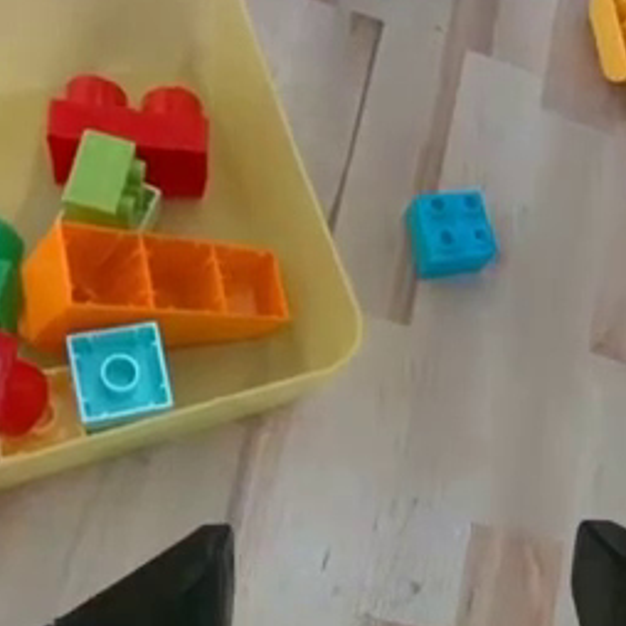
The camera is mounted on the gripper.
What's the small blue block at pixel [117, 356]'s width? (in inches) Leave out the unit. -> 1.2
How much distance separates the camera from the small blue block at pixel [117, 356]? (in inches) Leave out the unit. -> 11.2
